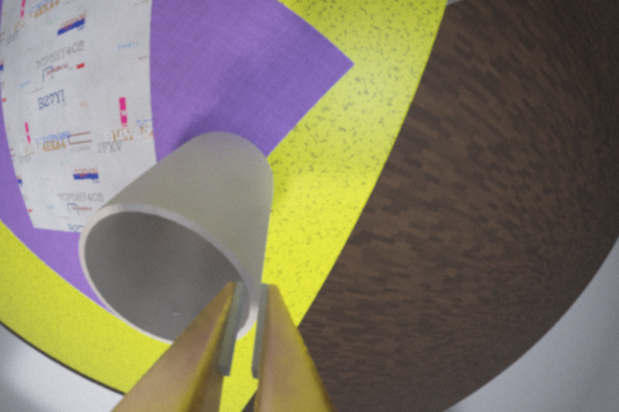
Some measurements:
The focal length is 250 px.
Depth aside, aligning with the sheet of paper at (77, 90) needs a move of 16 centimeters left and 8 centimeters up.
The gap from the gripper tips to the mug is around 10 centimeters.
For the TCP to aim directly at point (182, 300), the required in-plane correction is 5 centimeters left and 5 centimeters down.
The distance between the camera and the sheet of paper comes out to 14 centimeters.
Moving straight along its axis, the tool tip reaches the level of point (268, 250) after 11 centimeters.
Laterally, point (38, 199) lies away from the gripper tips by 27 centimeters left.
